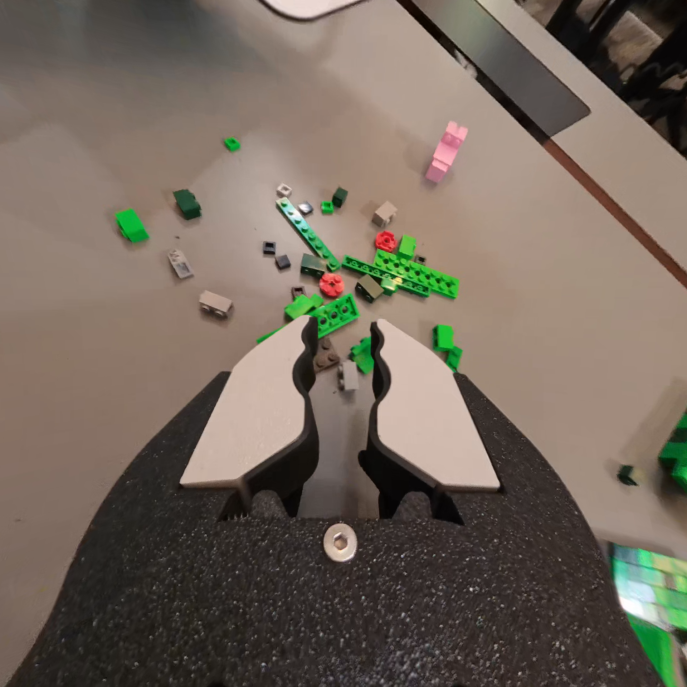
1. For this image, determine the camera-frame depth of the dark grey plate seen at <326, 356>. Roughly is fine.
Approximately 173 mm.
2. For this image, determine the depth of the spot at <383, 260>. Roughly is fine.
Approximately 204 mm.
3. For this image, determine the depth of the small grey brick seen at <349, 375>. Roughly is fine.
Approximately 167 mm.
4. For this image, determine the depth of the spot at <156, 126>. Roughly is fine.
Approximately 201 mm.
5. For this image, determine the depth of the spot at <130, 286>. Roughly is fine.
Approximately 164 mm.
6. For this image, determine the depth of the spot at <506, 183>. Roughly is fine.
Approximately 259 mm.
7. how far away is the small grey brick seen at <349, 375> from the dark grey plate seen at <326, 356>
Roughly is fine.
That's roughly 18 mm.
